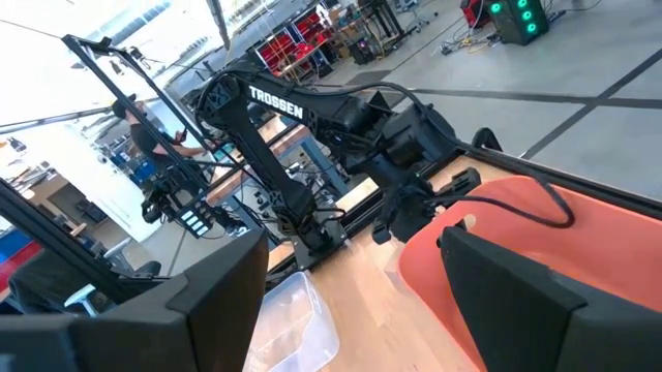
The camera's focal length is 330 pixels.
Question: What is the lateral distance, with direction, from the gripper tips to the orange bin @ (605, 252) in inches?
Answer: 10.9 right

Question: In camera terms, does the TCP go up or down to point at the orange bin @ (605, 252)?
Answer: down

